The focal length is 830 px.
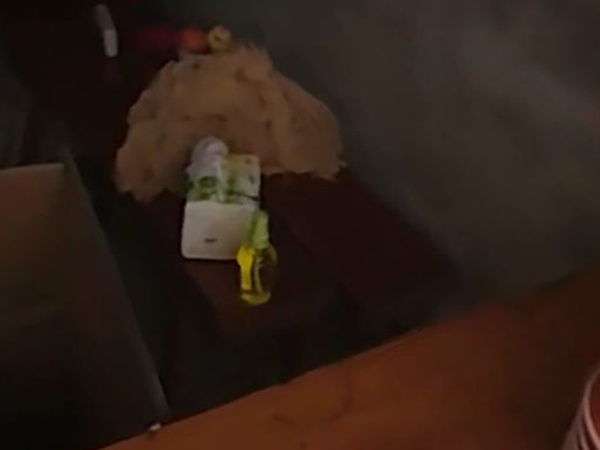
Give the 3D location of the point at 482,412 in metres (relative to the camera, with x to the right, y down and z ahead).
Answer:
(0.129, 0.133, 0.591)

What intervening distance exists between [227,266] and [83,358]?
0.691 feet

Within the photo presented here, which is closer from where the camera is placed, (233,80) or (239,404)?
(239,404)

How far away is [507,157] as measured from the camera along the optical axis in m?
1.363

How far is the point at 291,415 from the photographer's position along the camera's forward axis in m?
0.589

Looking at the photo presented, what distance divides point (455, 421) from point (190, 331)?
57.9cm

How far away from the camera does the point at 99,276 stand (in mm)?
985

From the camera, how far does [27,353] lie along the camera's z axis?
102.0 centimetres

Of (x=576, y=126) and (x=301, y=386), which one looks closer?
(x=301, y=386)

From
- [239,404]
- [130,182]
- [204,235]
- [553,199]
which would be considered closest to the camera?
[239,404]

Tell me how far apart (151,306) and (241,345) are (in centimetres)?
13.0

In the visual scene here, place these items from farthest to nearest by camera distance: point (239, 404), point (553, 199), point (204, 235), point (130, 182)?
point (553, 199) > point (130, 182) > point (204, 235) > point (239, 404)

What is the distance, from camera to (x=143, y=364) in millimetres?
1043

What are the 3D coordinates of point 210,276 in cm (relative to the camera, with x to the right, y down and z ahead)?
(-11.5, 6.7, 107.4)

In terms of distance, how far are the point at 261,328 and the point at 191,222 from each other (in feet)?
0.601

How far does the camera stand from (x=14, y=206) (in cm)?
92.9

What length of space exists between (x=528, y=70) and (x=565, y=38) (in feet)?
0.252

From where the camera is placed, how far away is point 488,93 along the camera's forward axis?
1.328 meters

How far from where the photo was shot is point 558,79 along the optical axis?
126.6cm

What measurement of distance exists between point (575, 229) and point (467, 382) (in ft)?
2.695

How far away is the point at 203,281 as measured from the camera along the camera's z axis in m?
1.078

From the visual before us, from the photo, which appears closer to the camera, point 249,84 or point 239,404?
point 239,404

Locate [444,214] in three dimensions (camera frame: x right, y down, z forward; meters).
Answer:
(0.248, -0.018, 1.423)
